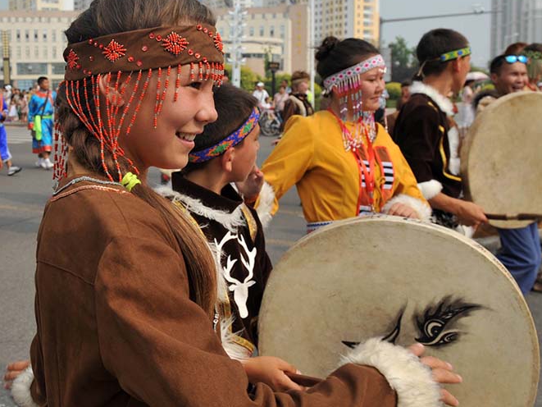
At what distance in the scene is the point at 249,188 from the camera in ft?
9.86

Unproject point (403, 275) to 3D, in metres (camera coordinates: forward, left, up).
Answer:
(1.97, -0.36, -0.20)

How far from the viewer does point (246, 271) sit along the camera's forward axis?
2401mm

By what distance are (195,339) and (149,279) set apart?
0.11 meters

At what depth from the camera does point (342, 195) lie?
3.46 meters

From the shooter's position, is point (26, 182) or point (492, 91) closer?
point (492, 91)

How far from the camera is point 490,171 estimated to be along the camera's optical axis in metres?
4.22

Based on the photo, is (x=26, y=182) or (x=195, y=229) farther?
(x=26, y=182)

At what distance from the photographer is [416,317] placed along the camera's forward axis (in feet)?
6.42

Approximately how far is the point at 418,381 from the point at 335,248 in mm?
753

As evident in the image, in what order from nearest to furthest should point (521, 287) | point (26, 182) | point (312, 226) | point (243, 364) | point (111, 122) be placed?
point (111, 122)
point (243, 364)
point (312, 226)
point (521, 287)
point (26, 182)

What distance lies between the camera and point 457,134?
423 centimetres

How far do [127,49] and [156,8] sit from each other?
10cm

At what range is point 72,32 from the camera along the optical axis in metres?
1.36

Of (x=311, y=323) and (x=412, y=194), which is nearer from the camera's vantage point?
(x=311, y=323)

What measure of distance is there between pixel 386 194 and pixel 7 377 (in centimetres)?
220

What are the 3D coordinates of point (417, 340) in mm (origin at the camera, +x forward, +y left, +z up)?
(1958, -400, -372)

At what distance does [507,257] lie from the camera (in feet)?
15.6

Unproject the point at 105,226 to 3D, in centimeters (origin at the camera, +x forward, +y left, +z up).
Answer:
(110, 25, -4)

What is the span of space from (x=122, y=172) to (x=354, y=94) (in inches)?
98.2

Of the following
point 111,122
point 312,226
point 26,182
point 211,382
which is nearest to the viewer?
point 211,382

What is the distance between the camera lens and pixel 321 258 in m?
2.03

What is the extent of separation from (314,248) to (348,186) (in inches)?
57.0
